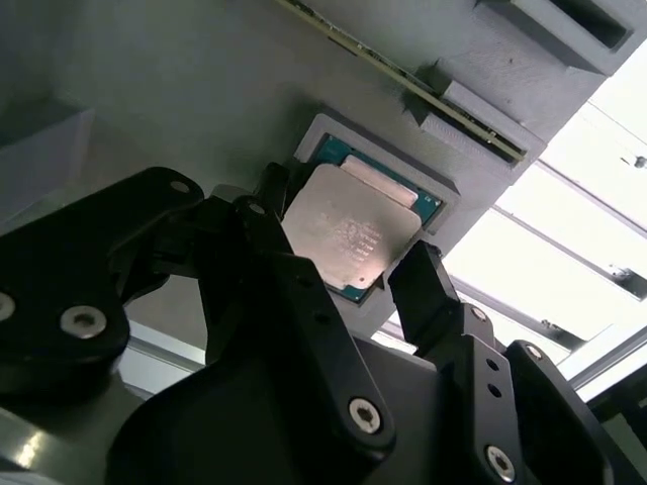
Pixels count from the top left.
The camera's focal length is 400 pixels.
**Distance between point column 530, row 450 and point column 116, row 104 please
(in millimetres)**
approx. 159 mm

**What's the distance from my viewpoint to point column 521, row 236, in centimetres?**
approx. 16.6 cm

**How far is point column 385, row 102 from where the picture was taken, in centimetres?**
approx. 13.3 cm

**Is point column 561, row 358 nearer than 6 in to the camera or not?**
no

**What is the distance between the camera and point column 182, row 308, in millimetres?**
approx. 185 mm

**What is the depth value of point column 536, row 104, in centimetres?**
approx. 13.0 cm

